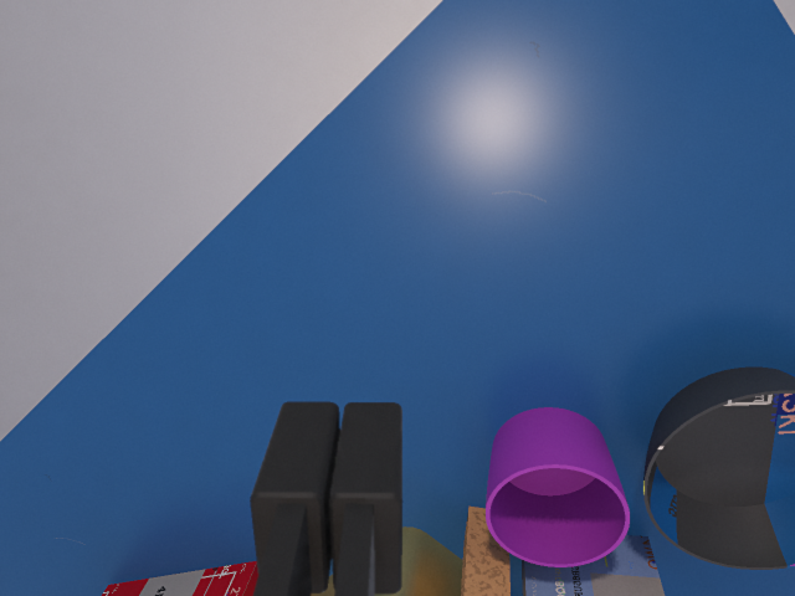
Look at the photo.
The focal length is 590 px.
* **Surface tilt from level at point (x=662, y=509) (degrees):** 73
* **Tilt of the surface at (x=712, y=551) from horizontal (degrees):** 76
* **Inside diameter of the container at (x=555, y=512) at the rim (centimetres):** 4
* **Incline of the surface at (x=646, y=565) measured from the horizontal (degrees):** 90
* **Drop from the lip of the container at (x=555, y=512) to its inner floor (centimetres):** 3
